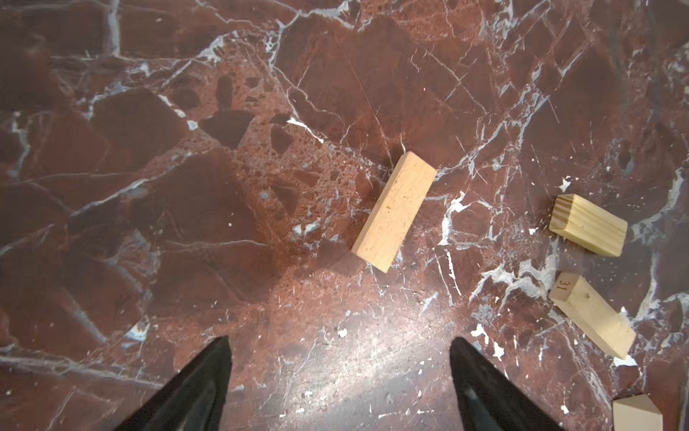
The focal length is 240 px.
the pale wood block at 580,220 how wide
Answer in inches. 1.3
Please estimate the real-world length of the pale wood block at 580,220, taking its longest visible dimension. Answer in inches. 2.6
